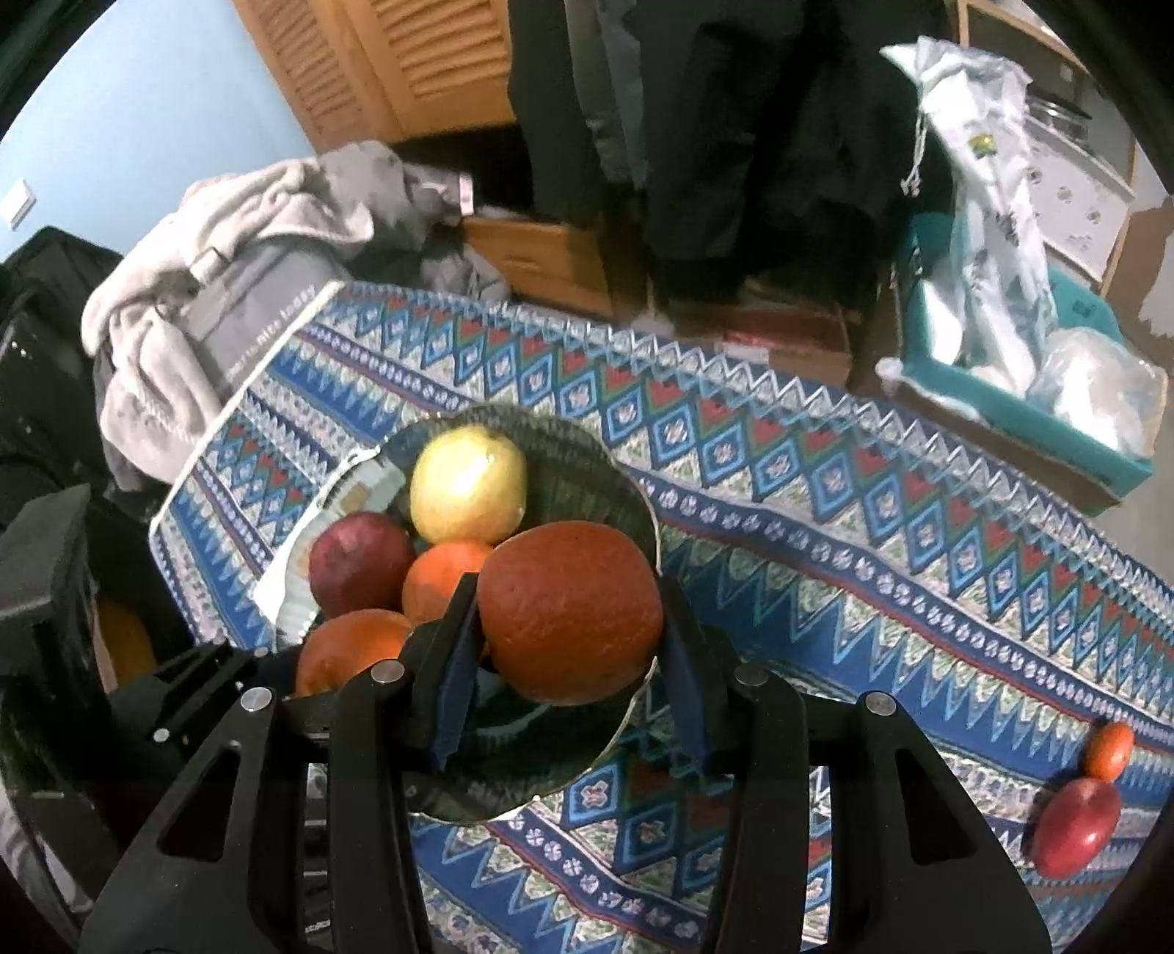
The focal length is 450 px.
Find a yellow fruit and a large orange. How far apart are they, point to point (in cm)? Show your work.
Yellow fruit: at (468, 481), depth ≈ 23.9 cm
Large orange: at (345, 650), depth ≈ 12.8 cm
Gap across the image ≈ 5.7 cm
Depth gap = 23.9 - 12.8 = 11.1 cm
Distance = √(gap across the image² + depth gap²) = √(5.7² + 11.1²) = 12.5 cm
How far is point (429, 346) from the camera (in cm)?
36.7
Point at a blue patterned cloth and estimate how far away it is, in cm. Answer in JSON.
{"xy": [844, 588], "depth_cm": 19.5}
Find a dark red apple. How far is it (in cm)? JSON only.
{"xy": [360, 562], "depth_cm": 23.6}
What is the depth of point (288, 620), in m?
0.247
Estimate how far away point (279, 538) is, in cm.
33.2
